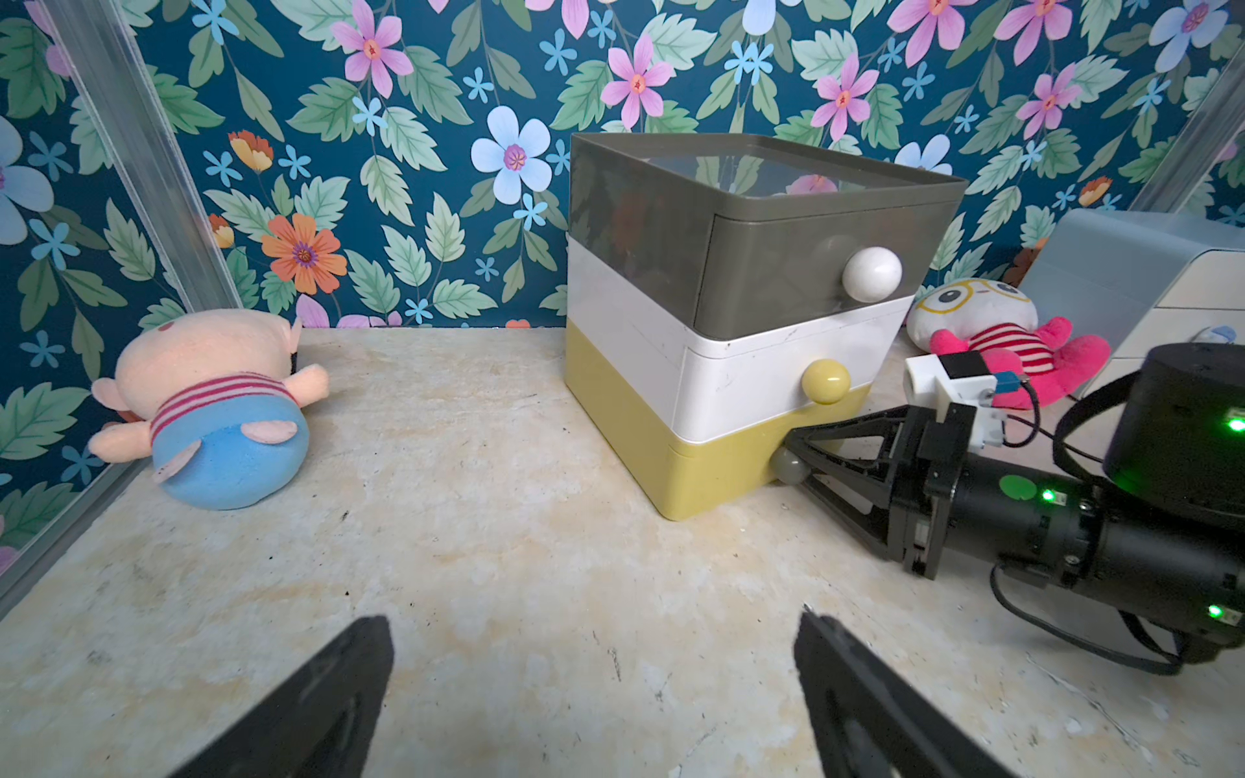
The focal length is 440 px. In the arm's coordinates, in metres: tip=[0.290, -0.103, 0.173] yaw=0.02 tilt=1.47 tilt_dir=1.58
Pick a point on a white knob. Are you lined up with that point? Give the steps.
White knob: pixel (875, 268)
Where the gripper would land if it went straight down: below the image
Offset right in the image ≈ 0.148 m
Offset up in the image ≈ 0.180 m
Image right, in the arm's axes = (cos(yaw), sin(yaw)) = (cos(0.02), sin(0.02)) = (1.000, 0.020)
Image up, in the arm's axes = (-sin(yaw), cos(yaw)) = (-0.020, 1.000)
Move = offset right · image right + offset up · image up = 0.148 · (1.000, 0.020) + 0.180 · (-0.020, 1.000) = (0.144, 0.183) m
Goal = tip + move = (0.290, -0.103) + (0.144, 0.183) = (0.434, 0.080) m
Distance to move = √(0.144² + 0.183²) = 0.233 m
Lined up (within 0.02 m)? 0.233 ≥ 0.02, so no
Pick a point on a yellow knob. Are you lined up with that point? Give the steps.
Yellow knob: pixel (827, 379)
Where the gripper would land if it went straight down: below the image
Offset right in the image ≈ 0.148 m
Offset up in the image ≈ 0.185 m
Image right, in the arm's axes = (cos(yaw), sin(yaw)) = (cos(0.02), sin(0.02)) = (1.000, 0.020)
Image up, in the arm's axes = (-sin(yaw), cos(yaw)) = (-0.020, 1.000)
Move = offset right · image right + offset up · image up = 0.148 · (1.000, 0.020) + 0.185 · (-0.020, 1.000) = (0.144, 0.188) m
Goal = tip + move = (0.290, -0.103) + (0.144, 0.188) = (0.434, 0.085) m
Distance to move = √(0.144² + 0.188²) = 0.237 m
Lined up (within 0.02 m)? 0.237 ≥ 0.02, so no
